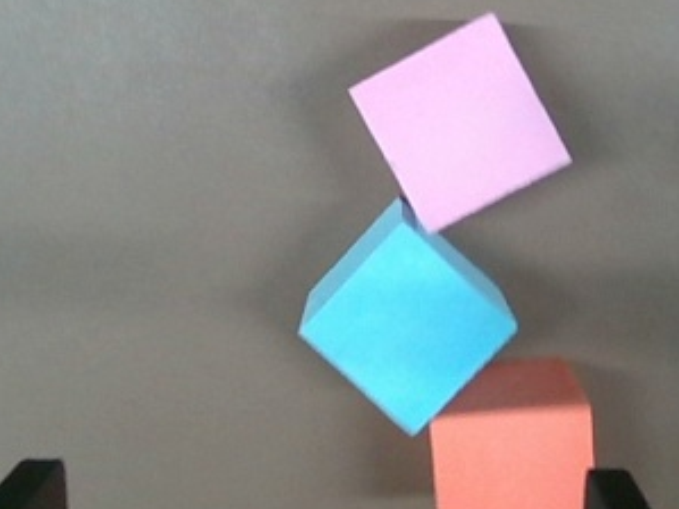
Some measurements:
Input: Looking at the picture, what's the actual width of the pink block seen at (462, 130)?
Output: The real width of the pink block seen at (462, 130) is roughly 5.8 centimetres.
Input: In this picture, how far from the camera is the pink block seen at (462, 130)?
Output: The pink block seen at (462, 130) has a depth from the camera of 32.0 centimetres.
